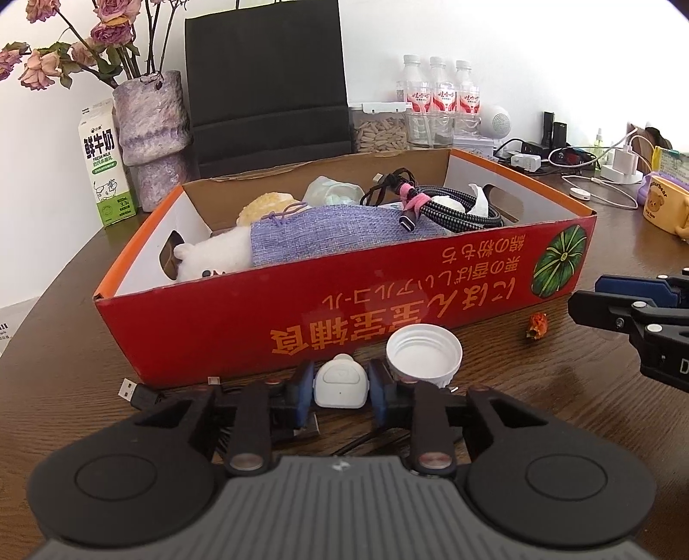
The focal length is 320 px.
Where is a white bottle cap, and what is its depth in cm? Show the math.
Location: (424, 353)
Edges: (385, 348), (462, 360)
Apparent size = √((462 - 385)² + (360 - 348)²) = 78 px
Actual size ≈ 3.9 cm
Depth = focal length · actual size / apparent size = 320 · 3.9 / 78 = 16.0 cm
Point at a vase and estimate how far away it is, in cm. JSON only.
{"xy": [151, 129], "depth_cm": 40.3}
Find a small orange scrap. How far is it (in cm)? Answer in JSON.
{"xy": [537, 326], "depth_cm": 17.5}
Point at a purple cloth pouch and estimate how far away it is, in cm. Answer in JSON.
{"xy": [327, 233], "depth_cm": 21.7}
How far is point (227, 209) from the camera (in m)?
0.343
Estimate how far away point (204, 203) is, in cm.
33.3
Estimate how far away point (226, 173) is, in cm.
48.4
